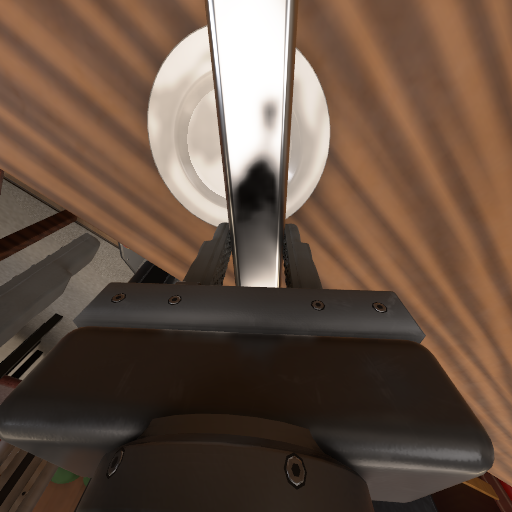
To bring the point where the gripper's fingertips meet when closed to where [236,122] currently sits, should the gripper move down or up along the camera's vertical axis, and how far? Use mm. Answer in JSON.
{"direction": "up", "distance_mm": 52}

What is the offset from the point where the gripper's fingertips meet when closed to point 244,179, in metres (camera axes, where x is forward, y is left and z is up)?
(-0.041, 0.008, 0.028)

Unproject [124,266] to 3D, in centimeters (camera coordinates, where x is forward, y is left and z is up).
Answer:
(134.7, 86.6, -6.9)

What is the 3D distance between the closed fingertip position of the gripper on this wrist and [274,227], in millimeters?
26

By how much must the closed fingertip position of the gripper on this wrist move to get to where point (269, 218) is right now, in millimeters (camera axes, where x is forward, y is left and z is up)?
(-27, -8, 8)

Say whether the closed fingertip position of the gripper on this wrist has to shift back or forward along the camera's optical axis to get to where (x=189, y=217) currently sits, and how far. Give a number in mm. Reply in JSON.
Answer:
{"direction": "forward", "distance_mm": 160}

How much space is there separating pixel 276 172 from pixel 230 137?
3.1 centimetres

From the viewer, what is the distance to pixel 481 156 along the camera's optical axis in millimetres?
256

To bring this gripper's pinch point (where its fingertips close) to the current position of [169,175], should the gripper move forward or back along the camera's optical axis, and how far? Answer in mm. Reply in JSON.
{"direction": "forward", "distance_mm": 111}

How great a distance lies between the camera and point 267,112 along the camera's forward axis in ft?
0.340

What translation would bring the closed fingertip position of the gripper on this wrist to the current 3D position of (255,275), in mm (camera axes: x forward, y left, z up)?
(1, 2, -33)

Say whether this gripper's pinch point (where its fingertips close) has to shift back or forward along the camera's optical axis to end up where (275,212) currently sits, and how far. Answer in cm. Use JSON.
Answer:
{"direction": "back", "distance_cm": 3.0}

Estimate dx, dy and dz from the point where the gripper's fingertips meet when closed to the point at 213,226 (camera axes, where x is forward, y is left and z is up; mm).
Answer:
(167, 70, 30)

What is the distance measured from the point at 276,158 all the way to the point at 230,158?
2.6 cm

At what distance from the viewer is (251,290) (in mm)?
77

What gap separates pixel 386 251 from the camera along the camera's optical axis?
33.9 cm

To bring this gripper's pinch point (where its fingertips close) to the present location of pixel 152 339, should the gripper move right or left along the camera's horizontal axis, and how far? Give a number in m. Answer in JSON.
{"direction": "left", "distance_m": 0.031}

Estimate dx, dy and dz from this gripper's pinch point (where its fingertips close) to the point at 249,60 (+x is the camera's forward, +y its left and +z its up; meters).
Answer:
(-0.070, 0.004, 0.072)

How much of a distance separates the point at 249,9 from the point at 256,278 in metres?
0.145

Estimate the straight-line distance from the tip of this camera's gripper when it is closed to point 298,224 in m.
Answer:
0.173
